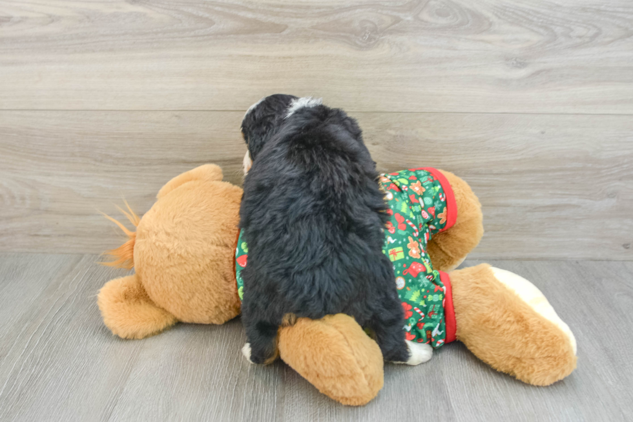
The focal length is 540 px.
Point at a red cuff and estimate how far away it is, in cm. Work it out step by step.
Pixel: (449, 309)
Edge pixels: (445, 273), (451, 340)
Apparent size = √((451 - 445)² + (340 - 273)²) = 67 px
Real size ≈ 7.9 cm
Depth = focal length × real size / apparent size = 540 × 7.9 / 67 = 63.7 cm
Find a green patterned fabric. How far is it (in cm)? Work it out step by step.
Pixel: (405, 251)
Edge pixels: (390, 173), (423, 342)
Apparent size = √((423 - 390)² + (342 - 173)²) = 172 px
Real size ≈ 19.8 cm
Depth = focal length × real size / apparent size = 540 × 19.8 / 172 = 62.2 cm
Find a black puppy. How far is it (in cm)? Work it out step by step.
Pixel: (313, 226)
Edge pixels: (288, 96), (387, 360)
Apparent size = √((387 - 288)² + (360 - 96)²) = 282 px
Real size ≈ 28.7 cm
Depth = focal length × real size / apparent size = 540 × 28.7 / 282 = 55.0 cm
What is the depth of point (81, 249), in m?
0.849
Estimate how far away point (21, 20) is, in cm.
70.2
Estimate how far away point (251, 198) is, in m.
0.557
